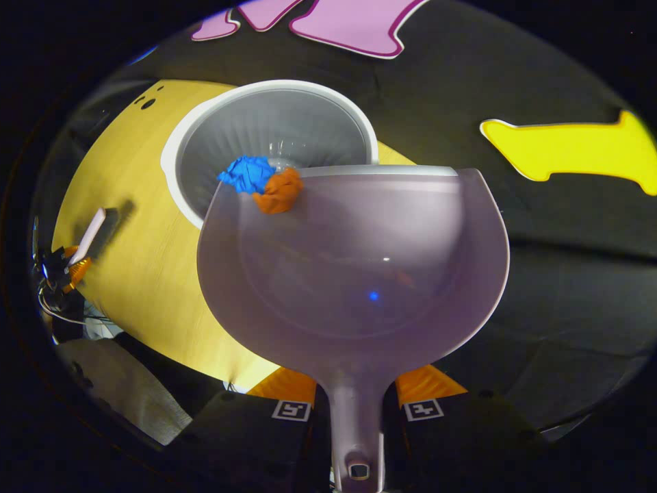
how far away is the point at (x=409, y=266) from the camera in this shot
Measure in inches. Answer in JSON.
Answer: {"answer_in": 5}
what is distance of the point at (x=368, y=210) to the camera
Measure in inches. Answer in JSON.
Answer: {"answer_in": 6}
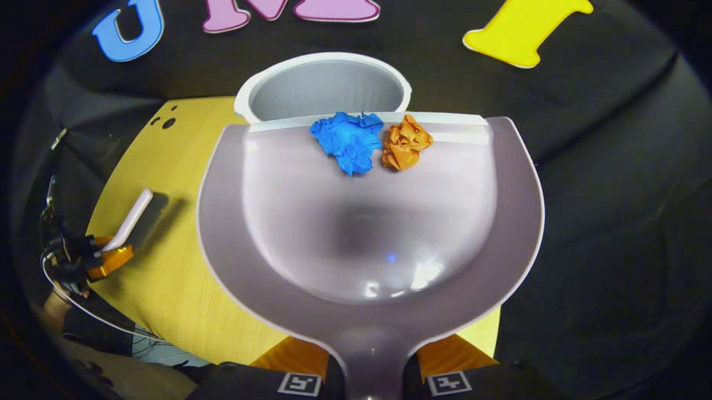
how far away is the point at (x=537, y=317) from the camera in this shot
Measure in inches. Answer in JSON.
Answer: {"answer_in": 15}
what is distance of the point at (x=283, y=325) to the camera
Measure in inches. Answer in JSON.
Answer: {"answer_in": 4}
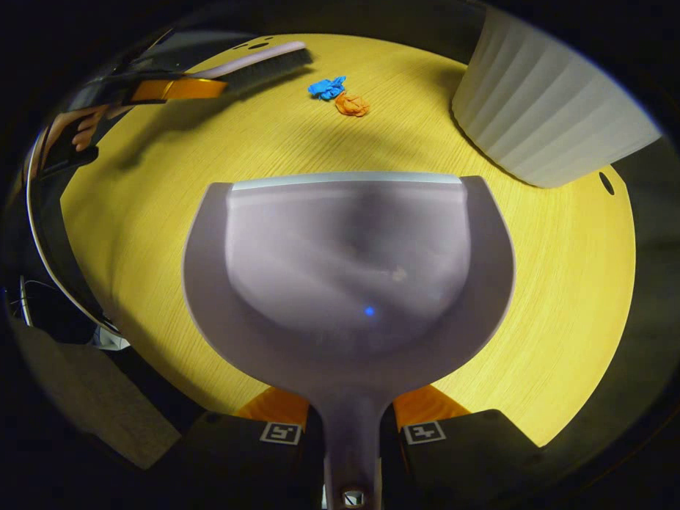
how far away is the point at (x=292, y=305) from the camera in this shot
Measure in inches. Answer in JSON.
Answer: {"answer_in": 6}
what is distance of the point at (x=364, y=220) to the camera
Measure in inches. Answer in JSON.
Answer: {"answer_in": 6}
